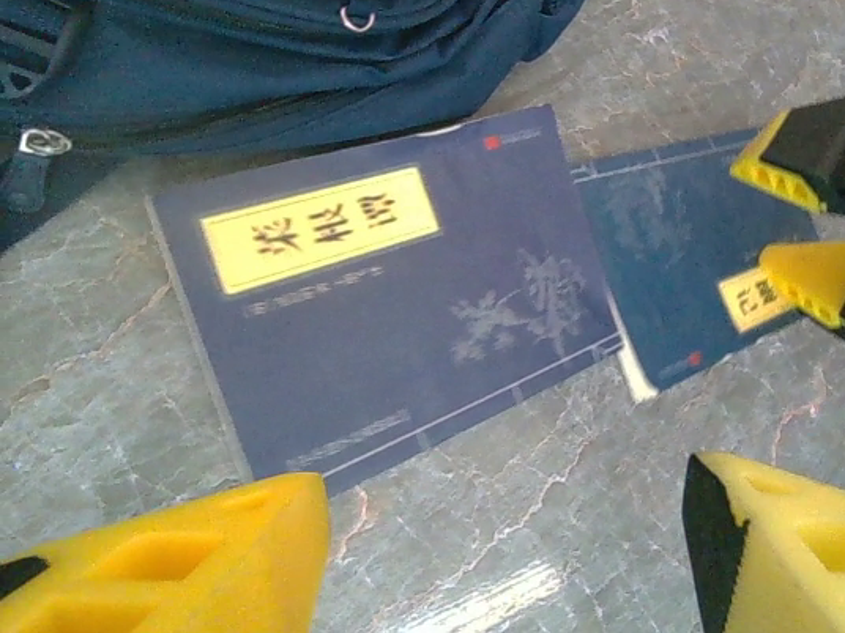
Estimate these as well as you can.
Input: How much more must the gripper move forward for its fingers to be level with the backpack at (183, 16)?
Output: 0.146 metres
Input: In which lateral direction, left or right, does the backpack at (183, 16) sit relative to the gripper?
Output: left
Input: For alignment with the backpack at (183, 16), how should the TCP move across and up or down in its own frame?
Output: 0.106 metres to the left / 0.056 metres up
